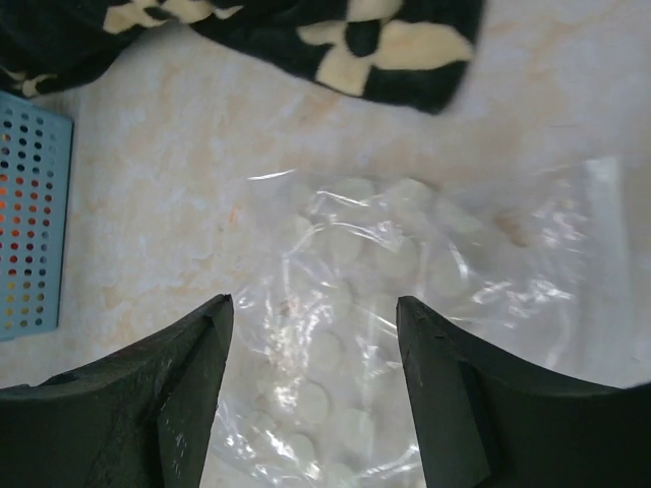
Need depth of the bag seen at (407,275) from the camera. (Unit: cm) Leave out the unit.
27.4

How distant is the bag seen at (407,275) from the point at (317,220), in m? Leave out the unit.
0.083

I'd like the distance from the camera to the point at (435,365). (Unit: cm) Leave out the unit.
10.2

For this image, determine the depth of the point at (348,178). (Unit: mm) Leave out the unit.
301

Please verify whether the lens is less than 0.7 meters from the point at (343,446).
yes

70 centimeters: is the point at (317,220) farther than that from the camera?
no

